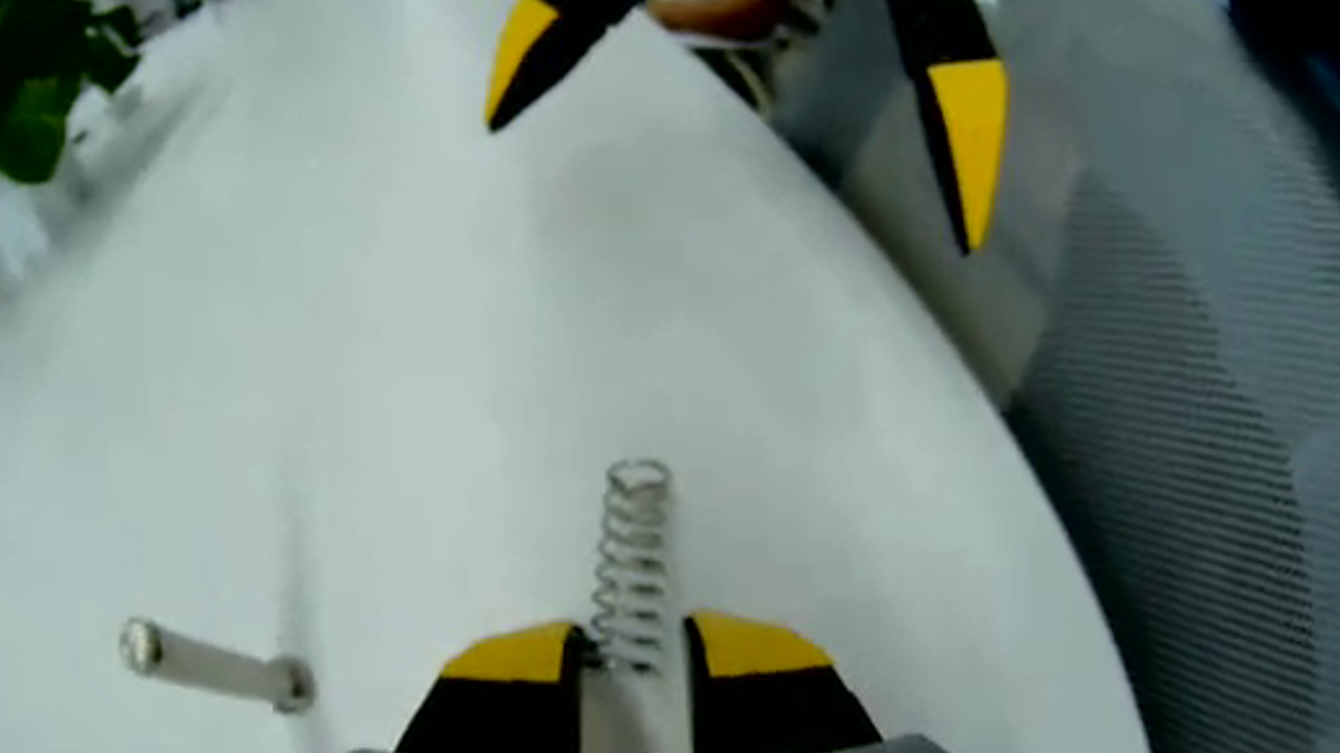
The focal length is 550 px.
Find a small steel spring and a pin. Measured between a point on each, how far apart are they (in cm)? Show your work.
Small steel spring: pixel (632, 556), depth ≈ 12.9 cm
Pin: pixel (219, 660), depth ≈ 8.3 cm
Difference in the image plane ≈ 9.2 cm
Depth difference = 12.9 - 8.3 = 4.6 cm
Distance = √(difference in the image plane² + depth difference²) = √(9.2² + 4.6²) = 10.3 cm
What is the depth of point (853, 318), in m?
0.171
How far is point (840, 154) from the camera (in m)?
0.216
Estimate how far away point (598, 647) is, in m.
0.116
